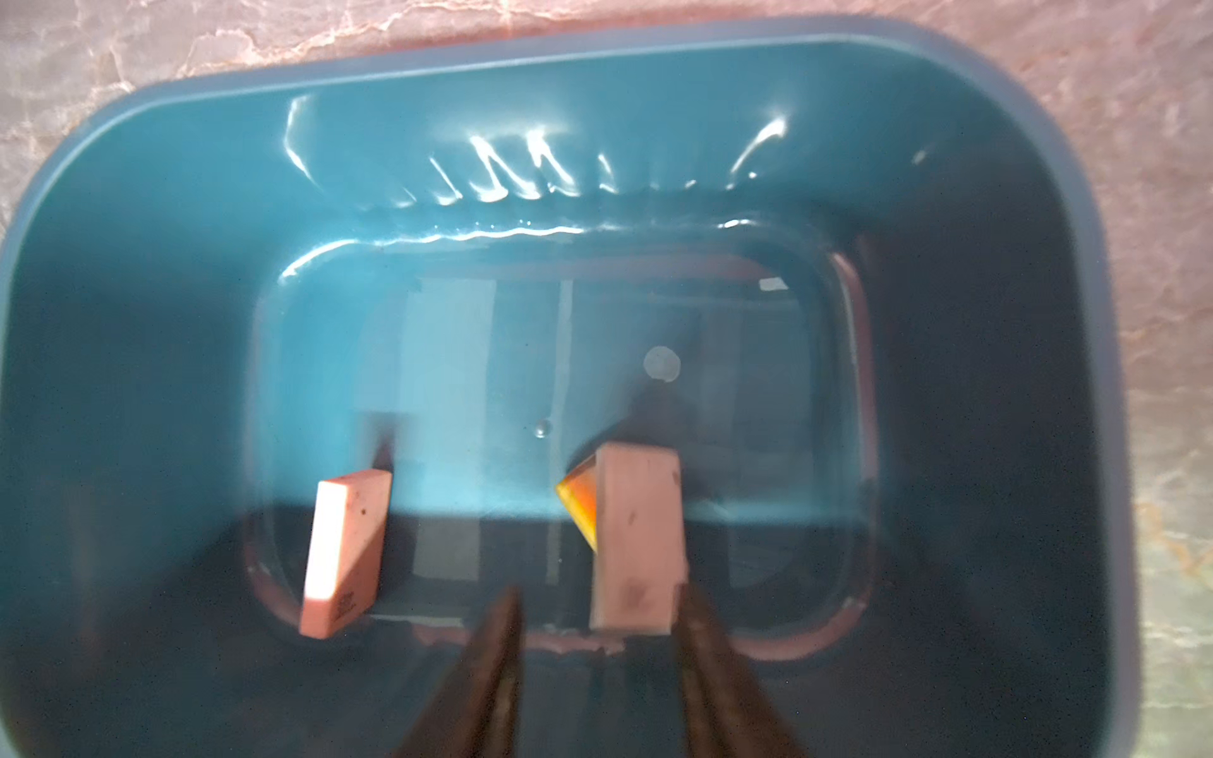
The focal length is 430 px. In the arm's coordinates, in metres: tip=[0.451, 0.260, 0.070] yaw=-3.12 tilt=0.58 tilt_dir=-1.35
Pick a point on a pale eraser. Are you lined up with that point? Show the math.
Pale eraser: pixel (646, 595)
Going straight down, the gripper lands at: (610, 583)
Gap right in the picture ≈ 0.009 m
Gap up in the picture ≈ -0.002 m
Picture right, in the arm's axes = (cos(yaw), sin(yaw)) = (cos(-3.12), sin(-3.12)) = (-1.000, -0.022)
Picture up, in the arm's axes = (-sin(yaw), cos(yaw)) = (0.022, -1.000)
Move = gap right · picture right + gap up · picture up = 0.009 · (-1.000, -0.022) + (-0.002) · (0.022, -1.000) = (-0.009, 0.002) m
New position = tip + move = (0.451, 0.260) + (-0.009, 0.002) = (0.442, 0.262) m
Distance to move = √((-0.009)² + 0.002²) = 0.009 m
Lined up (within 0.02 m)? 0.009 < 0.02, so yes
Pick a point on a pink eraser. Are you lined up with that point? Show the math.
Pink eraser: pixel (351, 498)
Going straight down, the gripper lands at: (610, 583)
Gap right in the picture ≈ -0.085 m
Gap up in the picture ≈ 0.017 m
Picture right, in the arm's axes = (cos(yaw), sin(yaw)) = (cos(-3.12), sin(-3.12)) = (-1.000, -0.022)
Picture up, in the arm's axes = (-sin(yaw), cos(yaw)) = (0.022, -1.000)
Move = gap right · picture right + gap up · picture up = -0.085 · (-1.000, -0.022) + 0.017 · (0.022, -1.000) = (0.085, -0.015) m
New position = tip + move = (0.451, 0.260) + (0.085, -0.015) = (0.536, 0.245) m
Distance to move = √(0.085² + (-0.015)²) = 0.086 m
Lined up (within 0.02 m)? 0.086 ≥ 0.02, so no
